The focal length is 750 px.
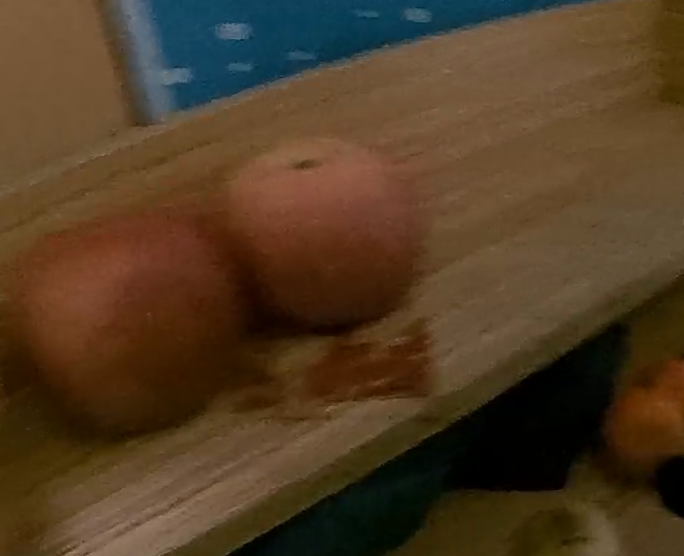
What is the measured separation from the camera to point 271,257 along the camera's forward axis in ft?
0.722

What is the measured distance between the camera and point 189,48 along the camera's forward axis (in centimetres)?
26.9

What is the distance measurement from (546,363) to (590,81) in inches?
6.86

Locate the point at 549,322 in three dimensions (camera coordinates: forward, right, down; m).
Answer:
(0.234, 0.066, 0.013)

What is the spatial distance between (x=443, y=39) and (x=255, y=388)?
0.172 meters

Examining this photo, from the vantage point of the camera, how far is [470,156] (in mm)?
322

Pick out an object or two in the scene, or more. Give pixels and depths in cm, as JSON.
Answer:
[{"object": "apples", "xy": [223, 295], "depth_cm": 21.0}]

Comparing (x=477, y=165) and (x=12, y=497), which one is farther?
(x=477, y=165)

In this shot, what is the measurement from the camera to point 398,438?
7.98 inches

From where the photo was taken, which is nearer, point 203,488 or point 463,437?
point 203,488

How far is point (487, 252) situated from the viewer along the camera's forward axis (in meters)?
0.270

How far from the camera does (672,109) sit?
37.5cm

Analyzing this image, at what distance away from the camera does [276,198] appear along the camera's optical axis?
0.725ft

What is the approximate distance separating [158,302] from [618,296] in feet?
0.497

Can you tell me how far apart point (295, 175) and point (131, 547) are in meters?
0.116

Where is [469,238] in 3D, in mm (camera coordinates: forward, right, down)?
(279, 47, -15)

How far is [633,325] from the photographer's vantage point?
12.84 inches
